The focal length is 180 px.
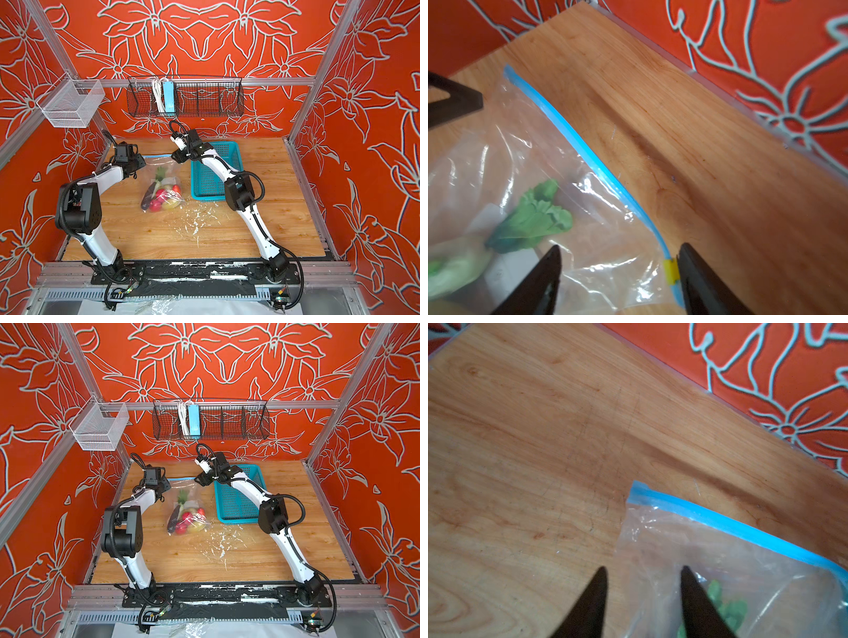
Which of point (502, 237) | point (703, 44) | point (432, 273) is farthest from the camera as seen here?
point (703, 44)

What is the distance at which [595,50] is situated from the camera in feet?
1.06

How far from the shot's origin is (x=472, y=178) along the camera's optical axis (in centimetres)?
22.9

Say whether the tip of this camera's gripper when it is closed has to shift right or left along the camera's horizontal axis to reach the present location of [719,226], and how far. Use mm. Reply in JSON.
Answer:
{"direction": "right", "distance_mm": 96}

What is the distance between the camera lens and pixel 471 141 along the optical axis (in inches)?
9.98

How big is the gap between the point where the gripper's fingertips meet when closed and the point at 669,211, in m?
0.12

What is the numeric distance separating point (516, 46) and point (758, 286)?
51.9 centimetres

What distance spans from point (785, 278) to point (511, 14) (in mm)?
613

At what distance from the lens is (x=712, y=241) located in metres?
0.20

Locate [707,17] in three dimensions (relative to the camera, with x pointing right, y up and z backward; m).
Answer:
(0.094, 0.180, -0.247)

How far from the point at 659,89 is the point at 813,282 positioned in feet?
0.85

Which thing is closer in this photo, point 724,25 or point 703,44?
point 724,25

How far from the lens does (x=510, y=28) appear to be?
37.6cm

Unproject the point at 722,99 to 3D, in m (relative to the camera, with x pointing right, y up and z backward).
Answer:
(0.129, 0.085, -0.285)

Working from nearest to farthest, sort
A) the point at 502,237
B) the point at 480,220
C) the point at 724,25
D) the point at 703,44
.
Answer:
1. the point at 502,237
2. the point at 480,220
3. the point at 724,25
4. the point at 703,44

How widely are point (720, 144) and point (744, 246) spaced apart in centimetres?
11.1

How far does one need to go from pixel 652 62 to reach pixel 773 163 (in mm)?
222

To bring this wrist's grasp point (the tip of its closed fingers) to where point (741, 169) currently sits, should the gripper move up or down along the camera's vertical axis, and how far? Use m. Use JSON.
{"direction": "up", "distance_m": 0.035}

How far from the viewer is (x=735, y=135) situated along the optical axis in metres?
0.24

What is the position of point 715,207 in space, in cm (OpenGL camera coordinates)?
(8.6, -5.1, -20.9)

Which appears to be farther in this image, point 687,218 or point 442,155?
point 442,155

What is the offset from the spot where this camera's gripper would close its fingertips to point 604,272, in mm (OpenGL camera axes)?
(-25, -63, -88)

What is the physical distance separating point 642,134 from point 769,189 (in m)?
0.16

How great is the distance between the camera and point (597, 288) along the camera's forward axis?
0.18 metres

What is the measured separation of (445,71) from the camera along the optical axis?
0.34m

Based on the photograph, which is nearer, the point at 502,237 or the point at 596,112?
the point at 502,237

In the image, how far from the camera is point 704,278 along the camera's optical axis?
73mm
